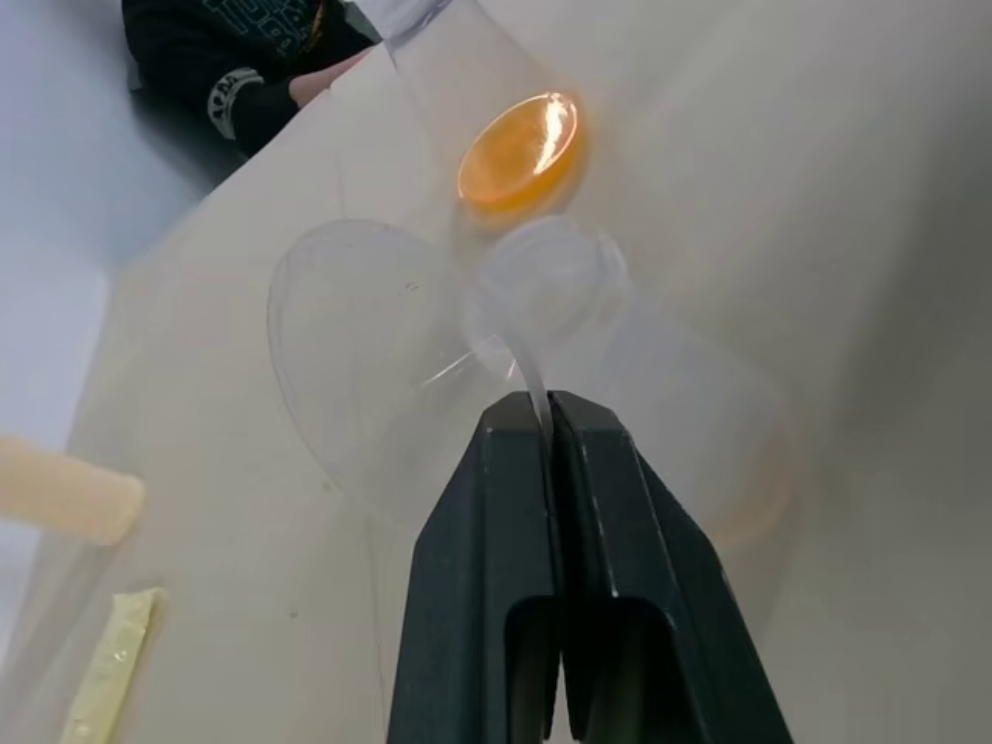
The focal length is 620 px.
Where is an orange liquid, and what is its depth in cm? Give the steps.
Position in the image: (524, 154)
Edge pixels: (473, 205), (575, 103)
Size in pixels = √((575 - 473)² + (205 - 103)²) = 144 px
Physical size ≈ 8.4 cm
Depth = focal length × physical size / size in pixels = 620 × 8.4 / 144 = 36.2 cm
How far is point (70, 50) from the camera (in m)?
0.90
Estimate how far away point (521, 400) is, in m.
0.09
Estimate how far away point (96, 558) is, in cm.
49.3
